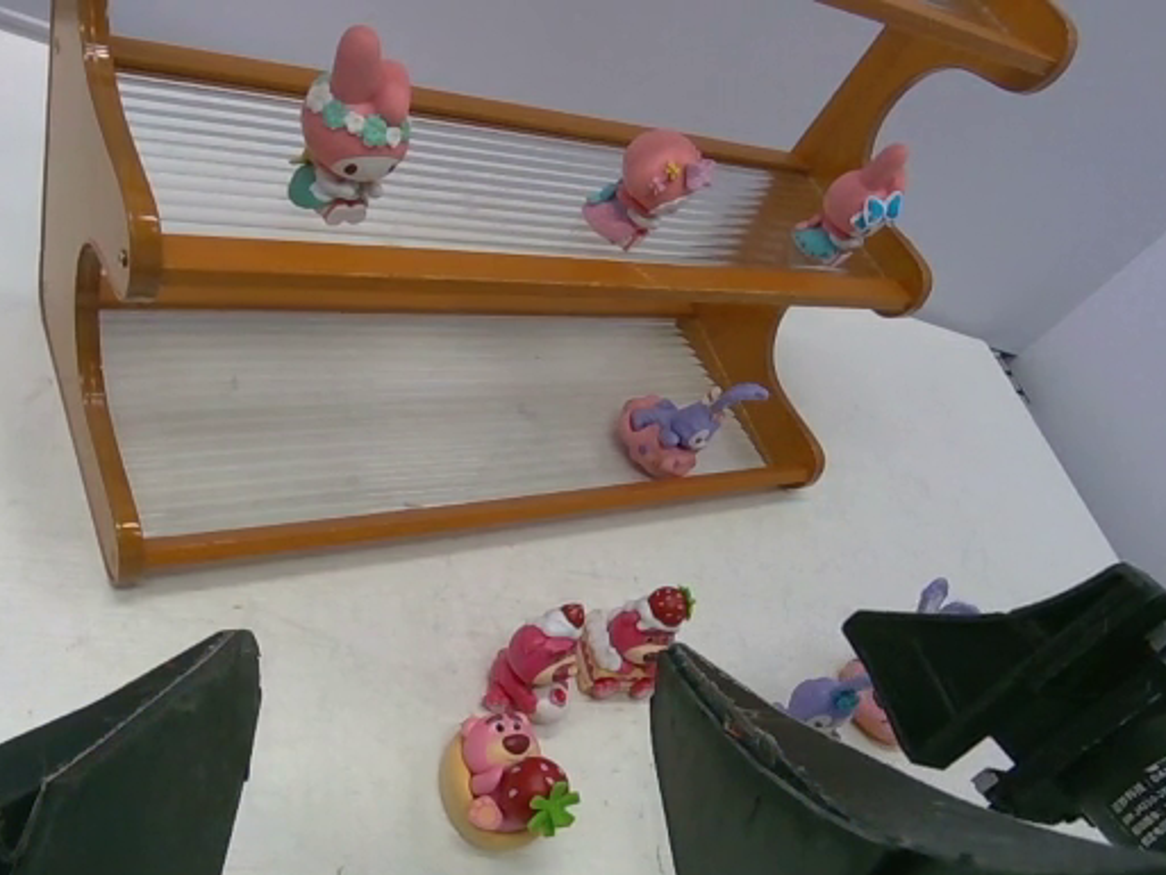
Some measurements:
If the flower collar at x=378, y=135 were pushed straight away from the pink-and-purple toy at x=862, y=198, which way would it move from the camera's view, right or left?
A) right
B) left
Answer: B) left
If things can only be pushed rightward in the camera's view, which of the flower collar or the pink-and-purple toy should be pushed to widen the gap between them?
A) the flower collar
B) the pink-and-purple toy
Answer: B) the pink-and-purple toy
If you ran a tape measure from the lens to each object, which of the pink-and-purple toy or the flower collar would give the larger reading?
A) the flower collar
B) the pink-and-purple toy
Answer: B) the pink-and-purple toy
